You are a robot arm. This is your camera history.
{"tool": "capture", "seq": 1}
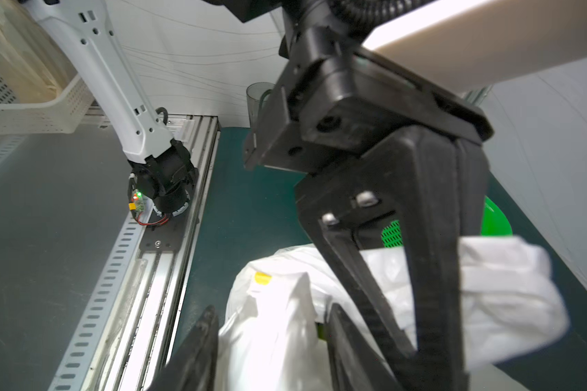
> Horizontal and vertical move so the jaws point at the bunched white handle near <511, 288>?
right: 2.5in, then up: 1.5in
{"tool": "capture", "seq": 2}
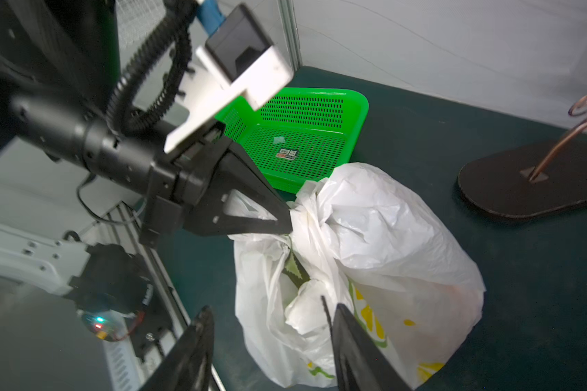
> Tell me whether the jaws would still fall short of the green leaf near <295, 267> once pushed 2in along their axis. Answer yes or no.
yes
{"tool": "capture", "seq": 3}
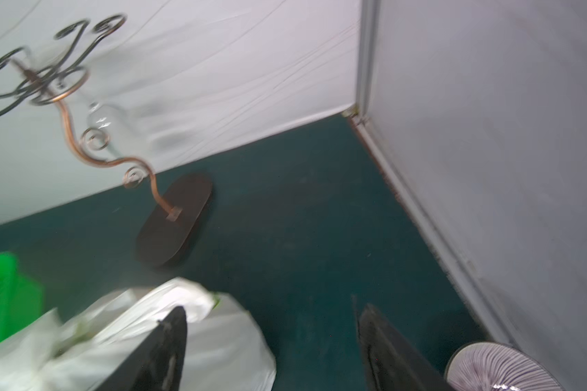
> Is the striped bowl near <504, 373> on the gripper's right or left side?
right
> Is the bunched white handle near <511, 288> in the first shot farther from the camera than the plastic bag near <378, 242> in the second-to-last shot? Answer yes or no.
no
